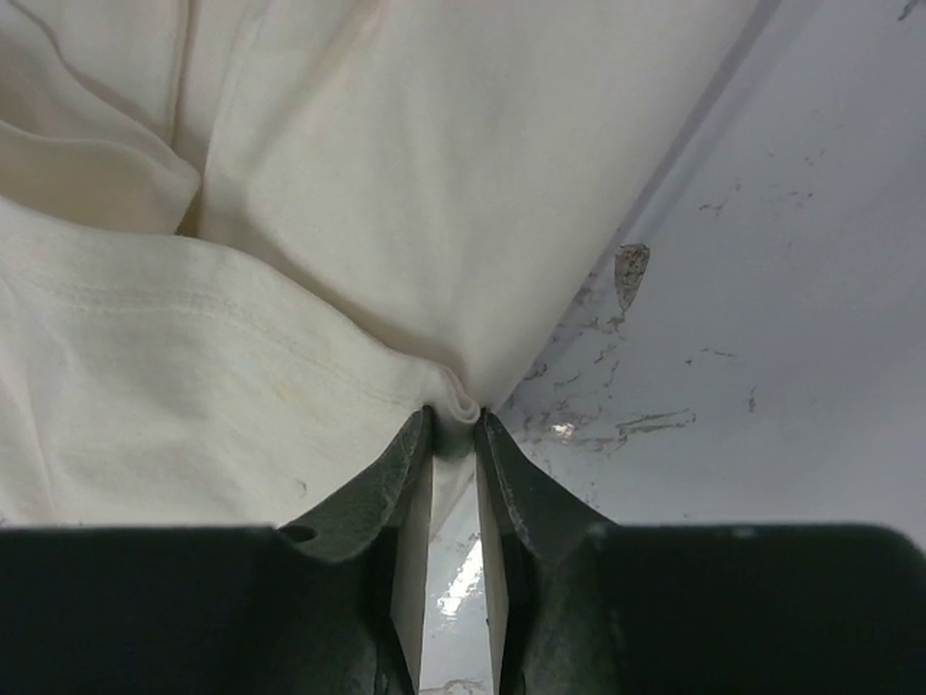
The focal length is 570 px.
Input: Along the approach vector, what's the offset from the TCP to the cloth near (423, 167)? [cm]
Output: 2.5 cm
